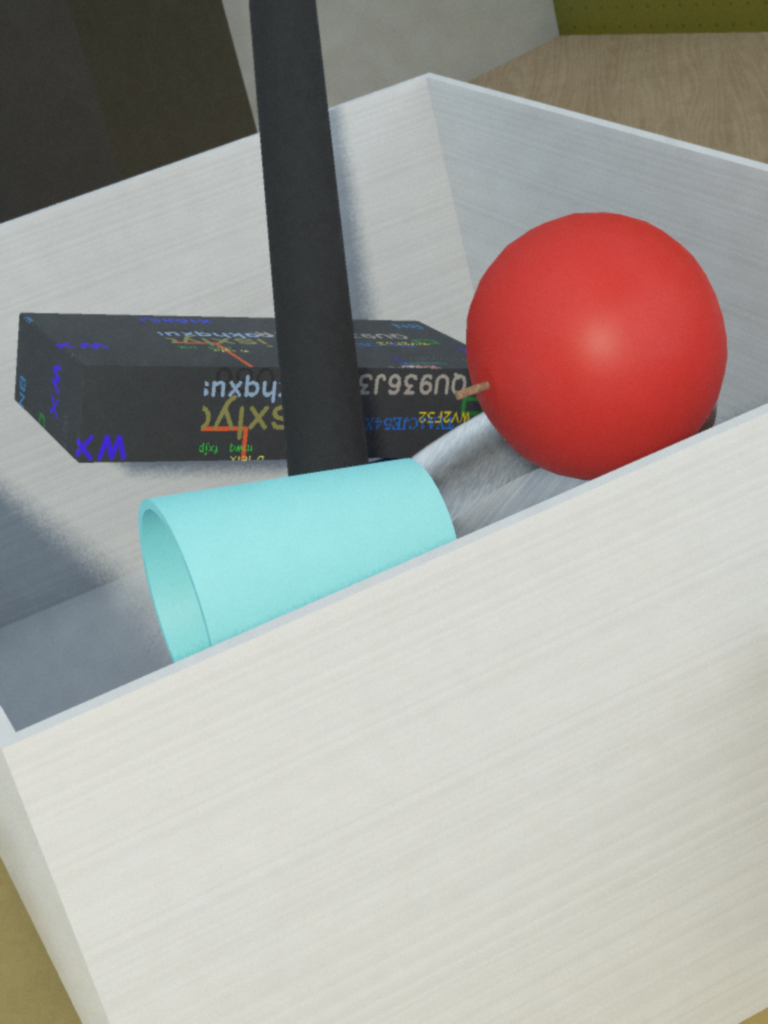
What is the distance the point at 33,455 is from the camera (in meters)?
0.782

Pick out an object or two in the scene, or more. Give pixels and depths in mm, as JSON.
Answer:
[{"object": "cup", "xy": [280, 545], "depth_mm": 498}]

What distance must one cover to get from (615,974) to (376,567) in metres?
0.126

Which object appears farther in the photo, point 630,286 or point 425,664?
point 630,286

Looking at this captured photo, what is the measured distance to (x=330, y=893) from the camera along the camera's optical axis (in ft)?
1.397

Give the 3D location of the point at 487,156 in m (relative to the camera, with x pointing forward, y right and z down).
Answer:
(0.774, 0.044, -0.150)

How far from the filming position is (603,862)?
45.8 centimetres

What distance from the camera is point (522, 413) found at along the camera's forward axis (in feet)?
1.727

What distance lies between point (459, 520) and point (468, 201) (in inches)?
9.27

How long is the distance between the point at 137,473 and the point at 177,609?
26.6 cm

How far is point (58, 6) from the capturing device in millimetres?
1819

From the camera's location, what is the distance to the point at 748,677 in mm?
458

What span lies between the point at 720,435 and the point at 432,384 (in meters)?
0.273

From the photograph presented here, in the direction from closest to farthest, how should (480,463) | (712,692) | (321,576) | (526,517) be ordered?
(526,517)
(712,692)
(321,576)
(480,463)

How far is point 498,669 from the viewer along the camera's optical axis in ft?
1.395

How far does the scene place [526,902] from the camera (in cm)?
45.2

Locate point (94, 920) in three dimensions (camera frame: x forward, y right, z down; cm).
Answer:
(40.1, -6.3, 8.9)

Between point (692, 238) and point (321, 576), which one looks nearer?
point (321, 576)
